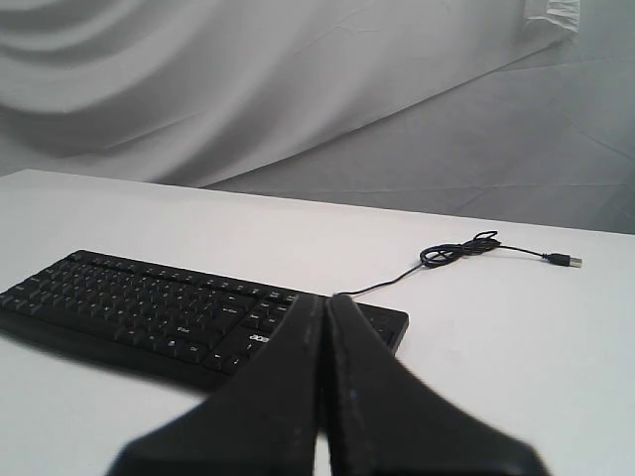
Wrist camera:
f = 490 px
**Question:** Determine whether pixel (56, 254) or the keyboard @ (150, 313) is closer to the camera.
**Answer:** keyboard @ (150, 313)

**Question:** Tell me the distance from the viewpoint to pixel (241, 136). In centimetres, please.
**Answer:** 118.4

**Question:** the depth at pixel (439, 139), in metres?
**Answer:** 1.051

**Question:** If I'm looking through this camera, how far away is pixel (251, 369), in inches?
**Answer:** 3.1

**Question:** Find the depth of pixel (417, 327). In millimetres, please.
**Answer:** 469

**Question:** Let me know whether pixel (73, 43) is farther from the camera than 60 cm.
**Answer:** Yes

